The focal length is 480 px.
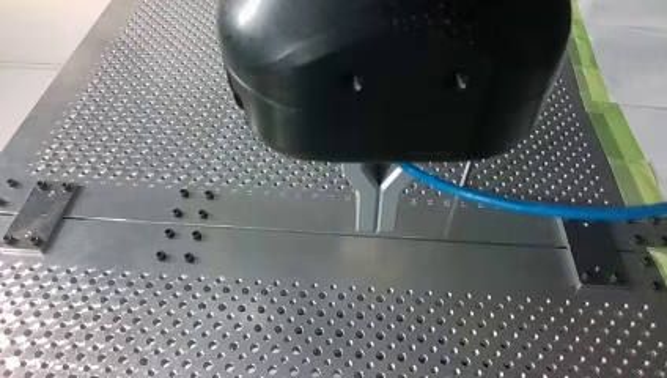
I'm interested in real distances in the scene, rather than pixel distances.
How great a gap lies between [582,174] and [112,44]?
28.85 inches

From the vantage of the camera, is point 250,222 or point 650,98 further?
point 650,98

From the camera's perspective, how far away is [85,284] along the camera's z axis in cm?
49.8

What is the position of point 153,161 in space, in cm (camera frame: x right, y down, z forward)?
(-23.8, -5.4, 61.4)

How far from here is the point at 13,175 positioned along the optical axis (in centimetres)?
59.3

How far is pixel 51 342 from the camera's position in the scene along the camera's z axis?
458mm

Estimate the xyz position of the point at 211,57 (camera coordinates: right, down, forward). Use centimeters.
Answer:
(-20.2, -23.2, 76.1)

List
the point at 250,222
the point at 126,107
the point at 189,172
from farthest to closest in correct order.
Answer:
the point at 126,107
the point at 189,172
the point at 250,222

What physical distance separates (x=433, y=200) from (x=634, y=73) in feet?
1.463

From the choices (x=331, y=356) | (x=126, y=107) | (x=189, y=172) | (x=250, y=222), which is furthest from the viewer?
(x=126, y=107)

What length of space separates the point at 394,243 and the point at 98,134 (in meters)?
0.423

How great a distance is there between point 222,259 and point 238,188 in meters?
0.103

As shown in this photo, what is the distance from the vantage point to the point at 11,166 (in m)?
0.604

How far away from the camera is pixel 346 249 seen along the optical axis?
0.531m

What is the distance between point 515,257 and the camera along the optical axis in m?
0.528

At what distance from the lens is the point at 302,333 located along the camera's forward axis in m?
0.467

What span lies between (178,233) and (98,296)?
10.2 cm

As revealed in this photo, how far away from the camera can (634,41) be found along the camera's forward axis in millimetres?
827

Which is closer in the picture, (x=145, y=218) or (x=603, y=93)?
(x=145, y=218)

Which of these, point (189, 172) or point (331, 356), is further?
point (189, 172)

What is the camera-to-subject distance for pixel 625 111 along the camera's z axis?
0.691m

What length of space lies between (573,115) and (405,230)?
0.329m

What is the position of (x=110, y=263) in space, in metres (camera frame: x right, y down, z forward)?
(-0.244, 0.064, 0.515)
